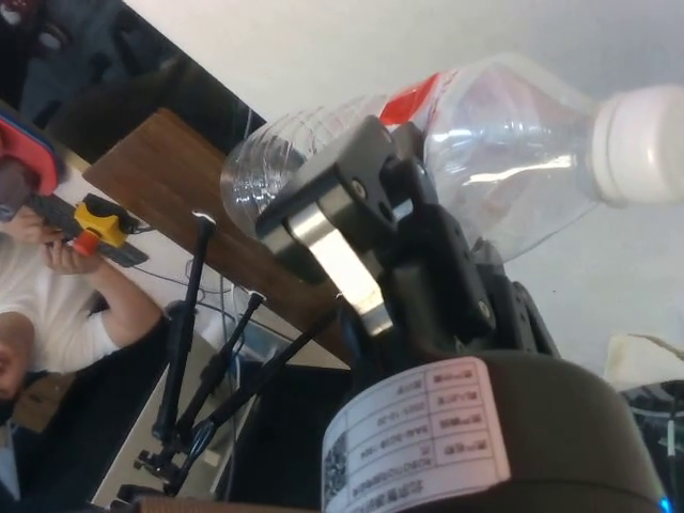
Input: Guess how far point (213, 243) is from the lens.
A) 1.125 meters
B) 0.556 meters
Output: A)
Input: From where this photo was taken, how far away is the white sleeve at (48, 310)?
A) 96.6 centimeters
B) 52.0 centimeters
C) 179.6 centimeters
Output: C)
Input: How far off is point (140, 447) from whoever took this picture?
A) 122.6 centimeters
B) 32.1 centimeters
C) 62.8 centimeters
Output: A)
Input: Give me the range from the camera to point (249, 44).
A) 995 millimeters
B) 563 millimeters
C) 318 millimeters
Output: B)
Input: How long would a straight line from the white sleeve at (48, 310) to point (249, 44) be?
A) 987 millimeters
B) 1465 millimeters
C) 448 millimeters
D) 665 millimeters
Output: B)
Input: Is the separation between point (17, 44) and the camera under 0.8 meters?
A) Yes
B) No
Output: B)
